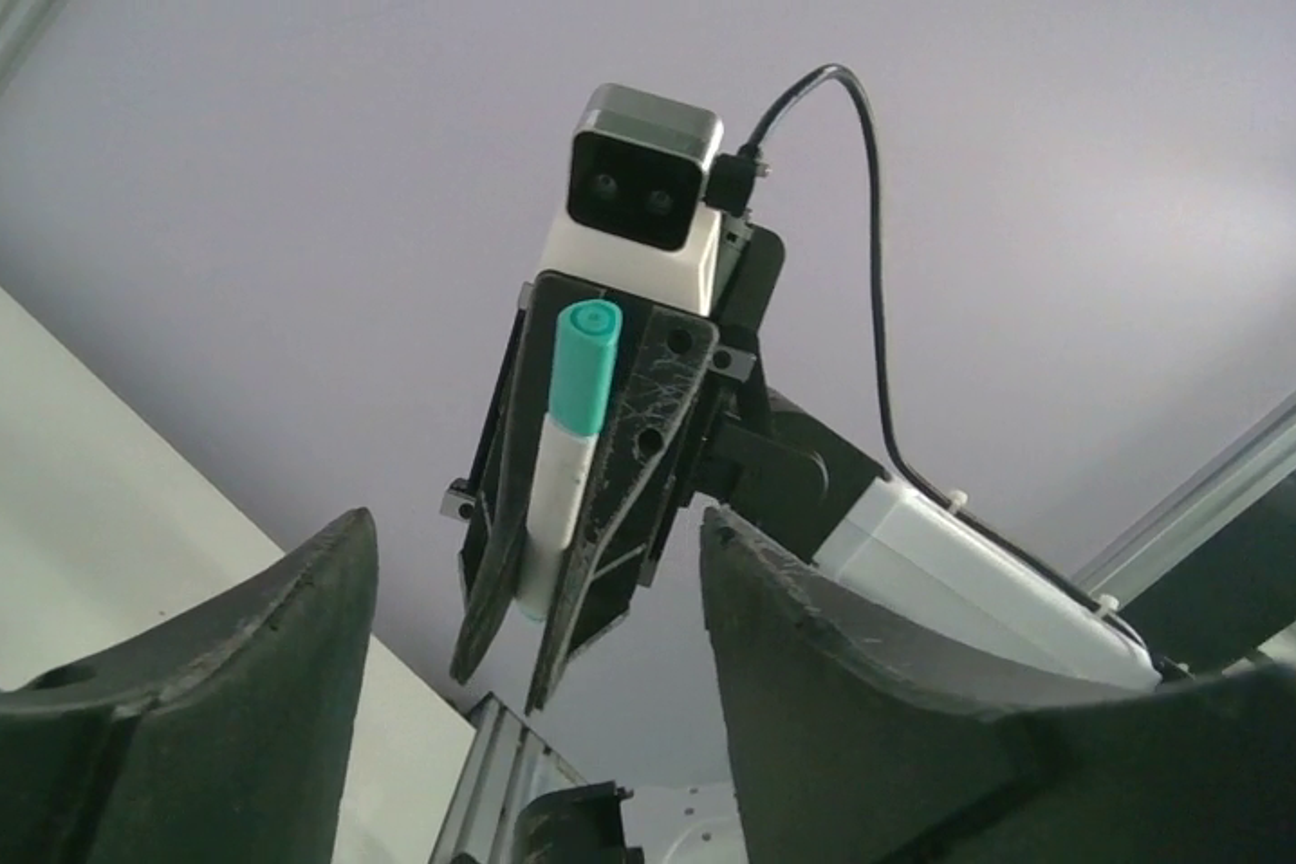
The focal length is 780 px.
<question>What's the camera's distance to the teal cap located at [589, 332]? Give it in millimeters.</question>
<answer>151</answer>
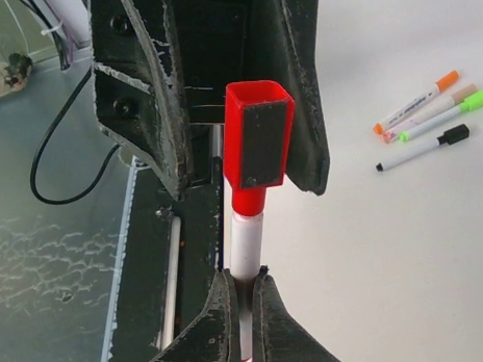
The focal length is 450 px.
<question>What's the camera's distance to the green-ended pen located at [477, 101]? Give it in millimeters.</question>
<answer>495</answer>
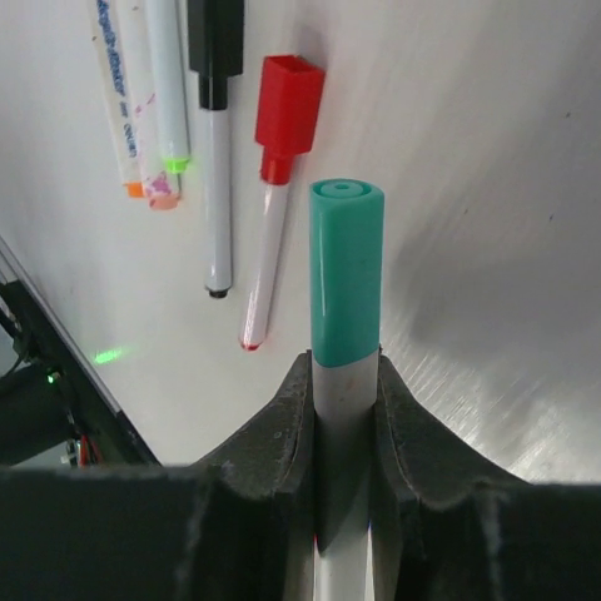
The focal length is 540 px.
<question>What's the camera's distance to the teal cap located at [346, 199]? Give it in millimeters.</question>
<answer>83</answer>
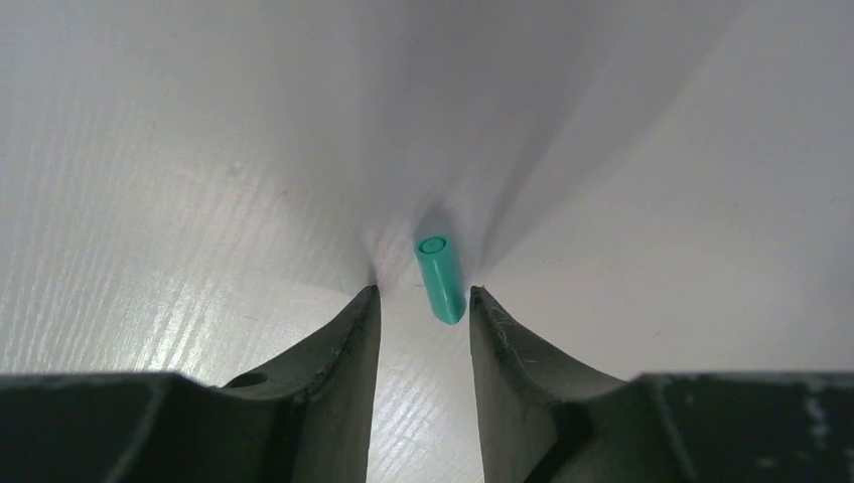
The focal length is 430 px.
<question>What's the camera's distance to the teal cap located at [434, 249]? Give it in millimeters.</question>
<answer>140</answer>
